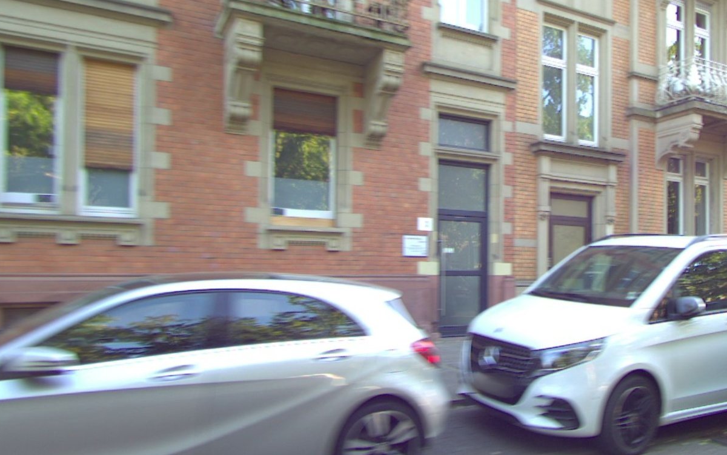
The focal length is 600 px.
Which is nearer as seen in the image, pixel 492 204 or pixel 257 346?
pixel 257 346

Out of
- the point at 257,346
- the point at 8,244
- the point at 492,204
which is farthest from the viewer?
the point at 492,204

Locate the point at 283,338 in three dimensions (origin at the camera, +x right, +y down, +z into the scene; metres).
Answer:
(-0.50, 0.69, 3.92)

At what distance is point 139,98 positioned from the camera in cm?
905

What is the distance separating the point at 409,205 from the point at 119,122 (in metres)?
4.52

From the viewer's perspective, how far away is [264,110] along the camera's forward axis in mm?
9727

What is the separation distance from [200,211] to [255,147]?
125 cm

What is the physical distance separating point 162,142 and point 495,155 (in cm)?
574

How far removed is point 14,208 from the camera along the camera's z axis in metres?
8.37

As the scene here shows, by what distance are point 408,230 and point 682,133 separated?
6402 mm

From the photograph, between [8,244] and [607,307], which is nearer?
[607,307]

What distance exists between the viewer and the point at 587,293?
5289 millimetres

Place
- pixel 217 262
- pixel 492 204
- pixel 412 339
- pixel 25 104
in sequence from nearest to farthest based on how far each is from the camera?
pixel 412 339, pixel 217 262, pixel 492 204, pixel 25 104

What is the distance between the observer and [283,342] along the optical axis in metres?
3.90

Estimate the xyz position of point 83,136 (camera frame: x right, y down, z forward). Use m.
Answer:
(-3.77, -1.18, 8.90)

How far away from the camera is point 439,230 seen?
10.9 meters

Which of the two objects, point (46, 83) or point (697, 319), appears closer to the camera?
point (697, 319)

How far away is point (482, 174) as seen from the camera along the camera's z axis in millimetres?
11416

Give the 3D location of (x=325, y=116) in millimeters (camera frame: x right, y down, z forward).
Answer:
(-592, -1770, 10253)

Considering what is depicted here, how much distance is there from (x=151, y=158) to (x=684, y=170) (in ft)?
36.9

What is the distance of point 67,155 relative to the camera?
8.69m

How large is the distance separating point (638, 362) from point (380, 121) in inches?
248

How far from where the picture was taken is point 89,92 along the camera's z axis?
8.98m
